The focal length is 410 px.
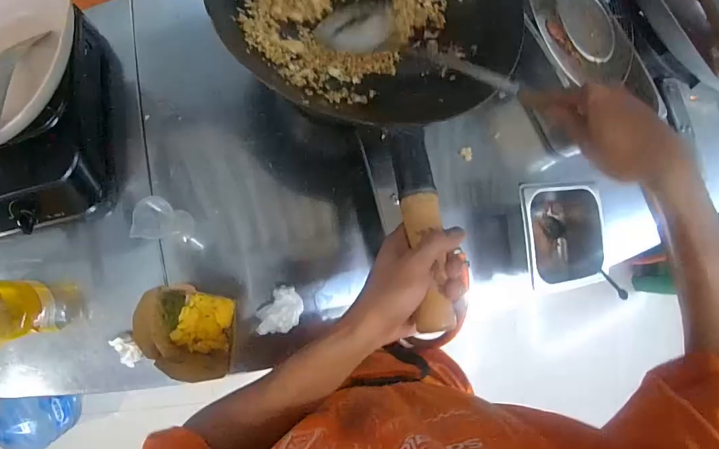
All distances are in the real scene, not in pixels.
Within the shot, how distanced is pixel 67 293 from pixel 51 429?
32.68 inches

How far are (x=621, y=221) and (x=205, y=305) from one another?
2.975ft

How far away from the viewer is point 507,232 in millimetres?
677

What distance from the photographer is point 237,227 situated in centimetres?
89.1

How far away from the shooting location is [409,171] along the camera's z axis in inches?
15.37

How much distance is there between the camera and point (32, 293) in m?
0.46

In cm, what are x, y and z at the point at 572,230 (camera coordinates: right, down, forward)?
(36.9, 1.0, 64.1)

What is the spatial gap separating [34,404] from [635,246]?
1.75 metres

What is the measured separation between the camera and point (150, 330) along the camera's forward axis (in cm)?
47.7

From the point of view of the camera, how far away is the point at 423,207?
37.5cm

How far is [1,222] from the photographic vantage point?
47.4 centimetres

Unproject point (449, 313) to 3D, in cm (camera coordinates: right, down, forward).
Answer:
(8.0, 7.6, 35.0)

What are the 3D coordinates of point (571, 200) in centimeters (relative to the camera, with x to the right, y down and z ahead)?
(36.6, -3.9, 64.0)

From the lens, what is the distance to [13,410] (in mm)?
855

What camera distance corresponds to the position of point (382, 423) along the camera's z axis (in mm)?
354
